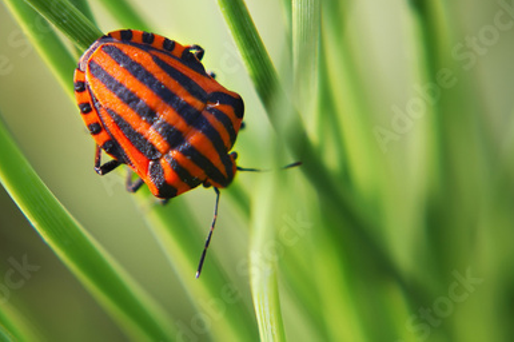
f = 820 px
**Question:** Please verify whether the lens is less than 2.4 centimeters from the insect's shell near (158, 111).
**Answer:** no

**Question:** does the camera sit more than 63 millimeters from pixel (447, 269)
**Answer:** no

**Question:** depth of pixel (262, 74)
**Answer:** The depth is 3 centimeters.

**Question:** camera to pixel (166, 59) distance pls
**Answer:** 4 centimeters, roughly.

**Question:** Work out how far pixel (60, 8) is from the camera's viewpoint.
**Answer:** It's roughly 3 centimeters from the lens.

